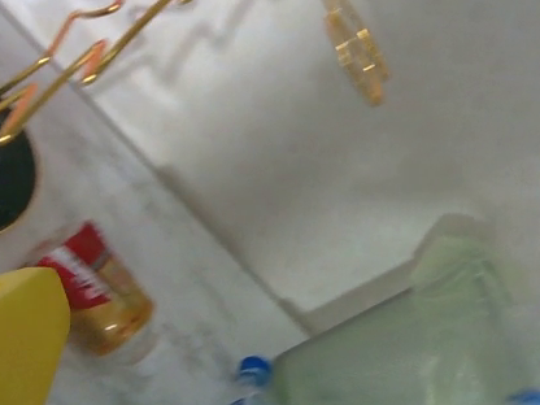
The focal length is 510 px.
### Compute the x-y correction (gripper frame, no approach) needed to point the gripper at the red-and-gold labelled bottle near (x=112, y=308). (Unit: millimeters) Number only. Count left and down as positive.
+154, +216

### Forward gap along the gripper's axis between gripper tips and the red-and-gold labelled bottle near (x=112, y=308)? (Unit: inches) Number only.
7

